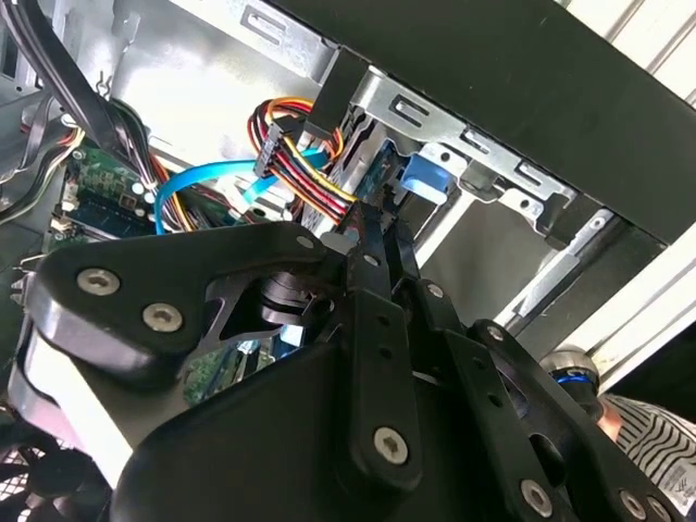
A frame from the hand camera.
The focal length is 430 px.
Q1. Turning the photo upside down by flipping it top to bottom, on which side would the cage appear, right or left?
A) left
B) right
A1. B) right

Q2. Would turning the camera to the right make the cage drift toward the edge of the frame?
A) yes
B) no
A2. B) no

